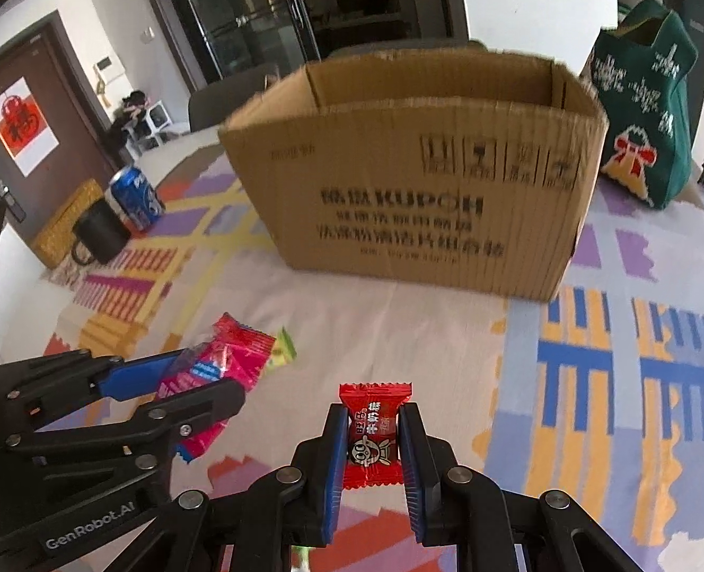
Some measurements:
Q1. From the camera's point of view, is the black mug at (100, 236) or pixel (469, 425) farther away? Format: JSON
A1. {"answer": "black mug at (100, 236)"}

Q2. Give me the depth of the blue soda can at (135, 199). Answer in m. Format: JSON
A2. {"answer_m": 0.431}

Q3. What is the direct line distance between the blue soda can at (135, 199) and the small red milk candy at (375, 434) in m? Format: JSON
A3. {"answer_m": 0.522}

Q4. Could you estimate how far the small red milk candy at (375, 434) is from the camera in m? Format: JSON
A4. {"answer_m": 0.107}

Q5. For the log: distance between pixel (512, 81) and the black mug at (100, 236) in m? Format: JSON
A5. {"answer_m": 0.606}

